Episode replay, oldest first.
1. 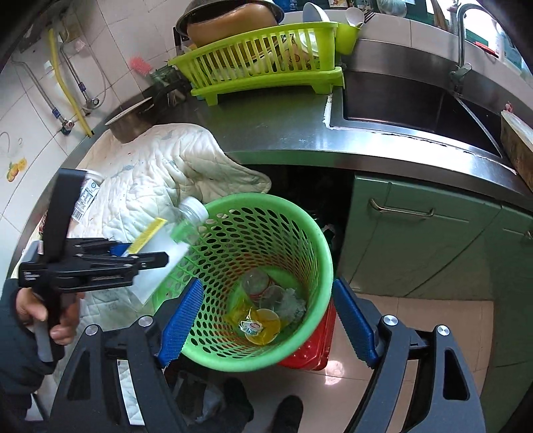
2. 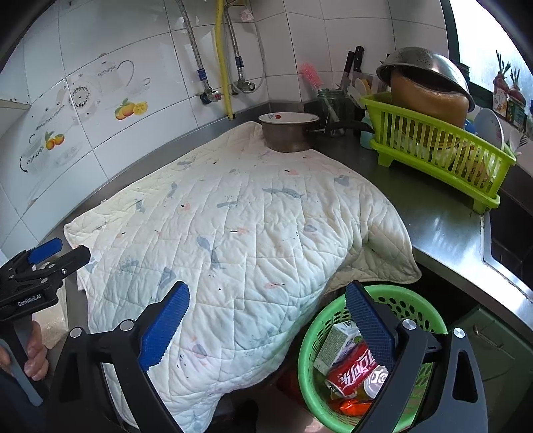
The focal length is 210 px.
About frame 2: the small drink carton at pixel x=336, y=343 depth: 12.5 inches
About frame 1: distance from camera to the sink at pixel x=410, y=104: 12.4 inches
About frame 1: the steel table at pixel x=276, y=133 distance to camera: 12.7 inches
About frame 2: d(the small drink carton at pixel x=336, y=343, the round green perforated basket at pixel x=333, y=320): 1.9 inches
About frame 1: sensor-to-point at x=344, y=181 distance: 13.8 inches
